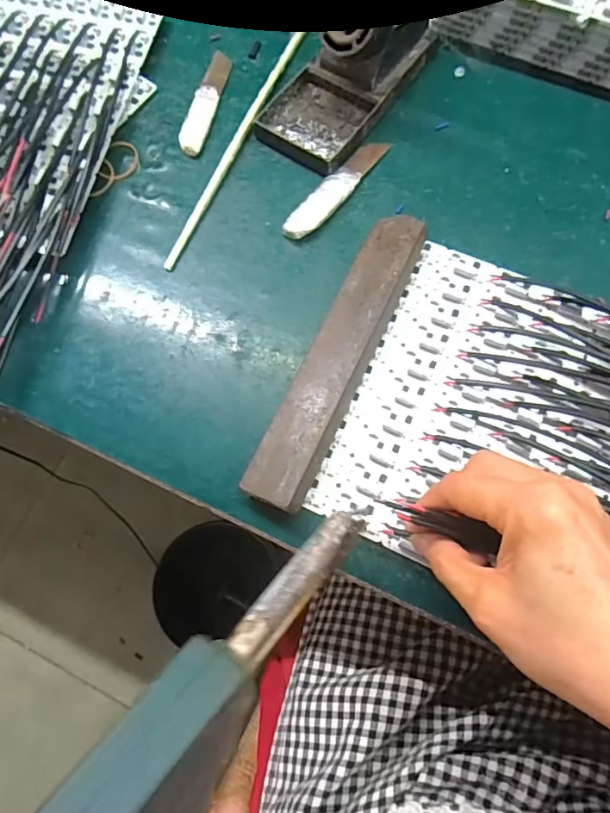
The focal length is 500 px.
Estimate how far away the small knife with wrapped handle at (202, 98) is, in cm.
39.2
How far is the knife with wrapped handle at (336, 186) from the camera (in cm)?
35.6
